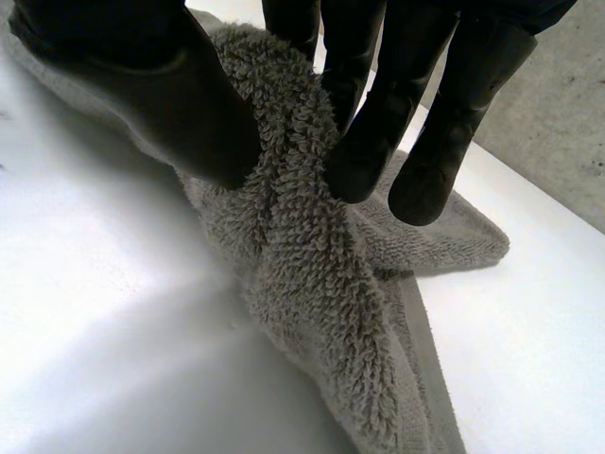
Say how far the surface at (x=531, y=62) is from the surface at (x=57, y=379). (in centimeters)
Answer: 71.9cm
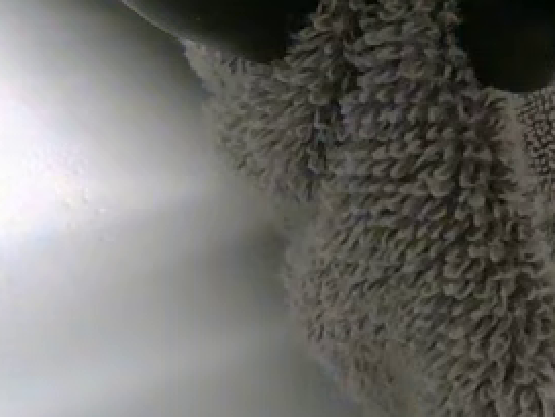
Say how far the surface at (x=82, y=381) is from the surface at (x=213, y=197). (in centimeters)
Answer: 4.9cm
